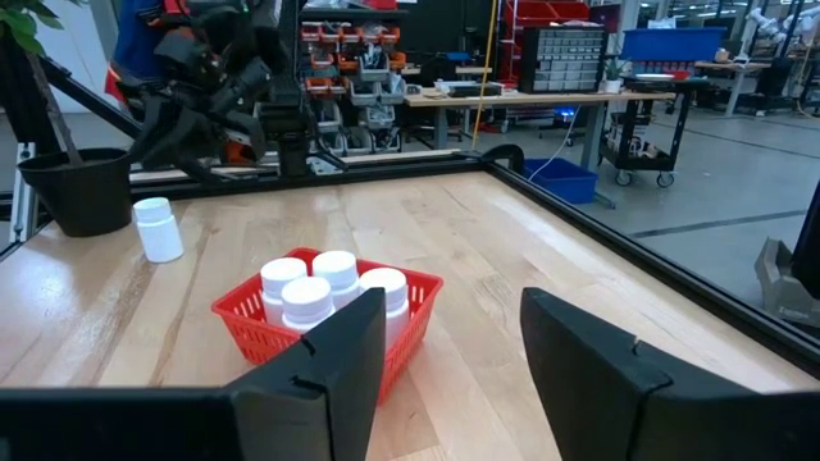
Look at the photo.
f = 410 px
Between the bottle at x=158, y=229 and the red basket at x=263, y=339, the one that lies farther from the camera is the bottle.
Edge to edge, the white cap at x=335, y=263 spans 0.035 m.
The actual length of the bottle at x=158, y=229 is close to 0.075 m.
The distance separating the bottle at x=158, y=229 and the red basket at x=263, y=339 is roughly 0.256 m.
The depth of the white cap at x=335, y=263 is 0.341 m.
